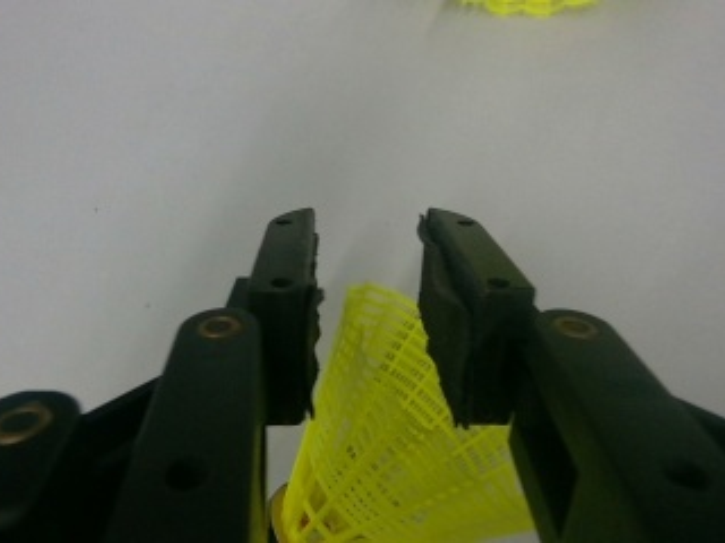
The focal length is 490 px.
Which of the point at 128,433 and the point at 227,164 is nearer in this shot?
the point at 128,433

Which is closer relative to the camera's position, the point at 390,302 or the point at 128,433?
the point at 128,433

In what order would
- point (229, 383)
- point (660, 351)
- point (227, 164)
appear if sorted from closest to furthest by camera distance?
1. point (229, 383)
2. point (660, 351)
3. point (227, 164)

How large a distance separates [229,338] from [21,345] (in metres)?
0.13

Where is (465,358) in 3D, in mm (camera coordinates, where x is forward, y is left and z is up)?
(84, -17, -15)

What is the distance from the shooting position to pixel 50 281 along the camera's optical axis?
160mm

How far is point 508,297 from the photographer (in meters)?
0.08

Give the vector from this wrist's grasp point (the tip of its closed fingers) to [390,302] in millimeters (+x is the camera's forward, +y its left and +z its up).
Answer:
(32, -4, -7)

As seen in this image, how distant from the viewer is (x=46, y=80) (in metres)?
0.17

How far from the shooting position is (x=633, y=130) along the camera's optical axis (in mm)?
141

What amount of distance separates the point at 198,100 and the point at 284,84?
30 mm

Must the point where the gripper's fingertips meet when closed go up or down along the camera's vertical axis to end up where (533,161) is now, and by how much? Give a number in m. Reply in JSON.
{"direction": "up", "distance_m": 0.034}

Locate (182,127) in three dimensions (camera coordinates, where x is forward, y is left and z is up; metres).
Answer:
(0.159, 0.060, 0.048)

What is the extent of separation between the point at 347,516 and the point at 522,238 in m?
0.09

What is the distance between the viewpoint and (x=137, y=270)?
15.6cm

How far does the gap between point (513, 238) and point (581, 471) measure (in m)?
0.09

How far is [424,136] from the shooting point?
14.9cm

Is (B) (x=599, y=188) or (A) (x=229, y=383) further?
(B) (x=599, y=188)

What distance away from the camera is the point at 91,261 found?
15.9 centimetres

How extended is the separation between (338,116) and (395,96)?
0.02 m

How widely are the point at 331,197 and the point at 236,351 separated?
88 millimetres

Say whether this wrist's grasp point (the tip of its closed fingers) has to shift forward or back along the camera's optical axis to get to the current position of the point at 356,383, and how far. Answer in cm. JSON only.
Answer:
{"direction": "forward", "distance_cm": 2.0}

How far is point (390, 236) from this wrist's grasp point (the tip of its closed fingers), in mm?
37

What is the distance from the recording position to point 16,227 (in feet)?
0.54

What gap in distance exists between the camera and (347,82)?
15.3cm

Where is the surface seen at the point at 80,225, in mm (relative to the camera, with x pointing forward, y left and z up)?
(160, 95, 16)

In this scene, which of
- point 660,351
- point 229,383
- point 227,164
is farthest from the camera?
point 227,164
